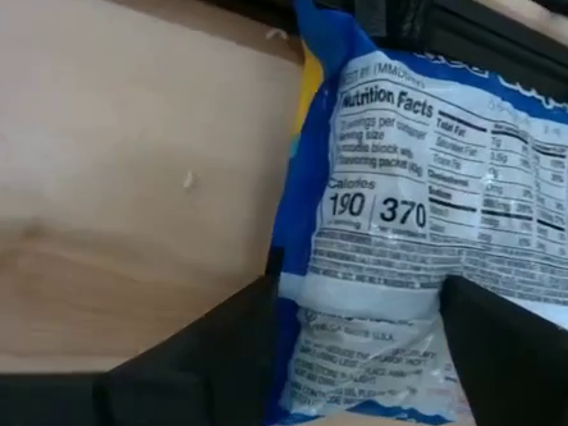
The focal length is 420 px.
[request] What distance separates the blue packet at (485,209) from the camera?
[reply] It's about 10.8 cm away.
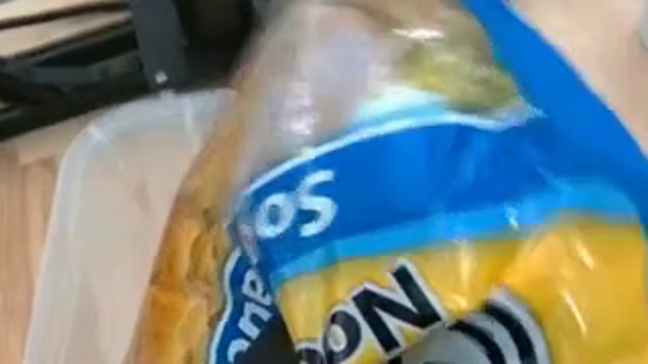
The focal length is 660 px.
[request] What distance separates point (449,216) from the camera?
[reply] It's about 9.0 cm away.
